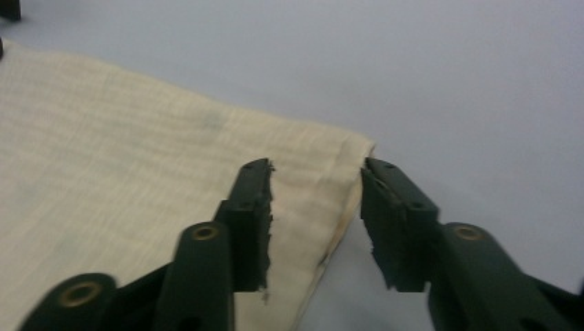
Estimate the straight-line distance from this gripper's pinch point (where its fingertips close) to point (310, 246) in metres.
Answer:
0.03

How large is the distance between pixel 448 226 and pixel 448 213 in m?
0.07

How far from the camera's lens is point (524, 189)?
12.8 centimetres

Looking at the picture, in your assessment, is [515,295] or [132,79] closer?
[515,295]

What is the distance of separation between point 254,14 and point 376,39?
0.289 feet

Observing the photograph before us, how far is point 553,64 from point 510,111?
41 mm

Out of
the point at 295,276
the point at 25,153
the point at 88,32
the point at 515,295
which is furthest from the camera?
the point at 88,32

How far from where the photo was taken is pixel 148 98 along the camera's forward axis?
7.12 inches

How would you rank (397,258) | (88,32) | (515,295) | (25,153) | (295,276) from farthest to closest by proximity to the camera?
(88,32) → (25,153) → (295,276) → (397,258) → (515,295)

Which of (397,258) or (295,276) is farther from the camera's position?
(295,276)

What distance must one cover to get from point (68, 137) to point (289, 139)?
134 mm

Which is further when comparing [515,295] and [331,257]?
[331,257]

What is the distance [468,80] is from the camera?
159 millimetres

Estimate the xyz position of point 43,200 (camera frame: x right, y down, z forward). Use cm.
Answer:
(-12.8, 1.8, 15.4)

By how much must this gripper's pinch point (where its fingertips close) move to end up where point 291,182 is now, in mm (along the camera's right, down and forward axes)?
(-9, 1, 16)

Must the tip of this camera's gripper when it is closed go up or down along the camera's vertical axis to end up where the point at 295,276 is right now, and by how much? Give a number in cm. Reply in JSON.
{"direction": "down", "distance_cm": 3.9}

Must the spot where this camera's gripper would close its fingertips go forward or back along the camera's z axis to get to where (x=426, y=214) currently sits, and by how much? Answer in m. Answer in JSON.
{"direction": "back", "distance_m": 0.042}

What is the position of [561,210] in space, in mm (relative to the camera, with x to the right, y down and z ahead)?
(111, 19, 122)

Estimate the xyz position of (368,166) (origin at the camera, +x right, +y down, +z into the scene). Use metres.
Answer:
(0.025, 0.000, 0.096)

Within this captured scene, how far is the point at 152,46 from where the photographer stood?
208 millimetres

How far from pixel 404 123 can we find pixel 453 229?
0.09 metres

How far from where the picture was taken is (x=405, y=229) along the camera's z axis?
0.230ft

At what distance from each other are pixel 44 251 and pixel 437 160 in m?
0.19

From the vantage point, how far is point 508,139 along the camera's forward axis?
0.459 feet

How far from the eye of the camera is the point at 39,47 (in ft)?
0.74

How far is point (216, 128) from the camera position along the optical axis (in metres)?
0.16

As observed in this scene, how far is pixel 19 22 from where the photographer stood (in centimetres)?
24.5
